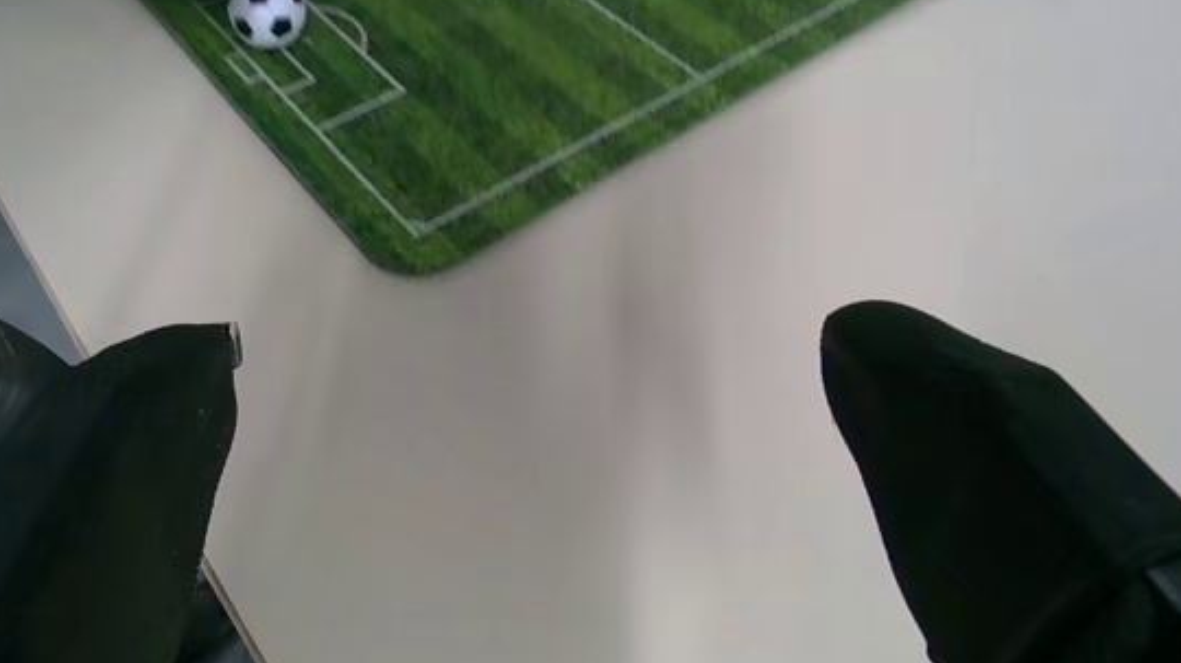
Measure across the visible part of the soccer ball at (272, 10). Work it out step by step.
Physical size ~ 2.3 cm
Opposite edges: (228, 10), (305, 10)
Apparent size = 305 - 228 = 77 px
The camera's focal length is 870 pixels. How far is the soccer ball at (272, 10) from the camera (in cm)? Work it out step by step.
Distance from the camera = focal length * physical size / apparent size = 870 * 2.3 / 77 = 26.0 cm
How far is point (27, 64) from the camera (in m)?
0.268
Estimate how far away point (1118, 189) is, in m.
0.236
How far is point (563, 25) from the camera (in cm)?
27.9
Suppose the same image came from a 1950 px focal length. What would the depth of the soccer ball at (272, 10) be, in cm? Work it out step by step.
Distance from the camera = focal length * physical size / apparent size = 1950 * 2.3 / 77 = 58.2 cm
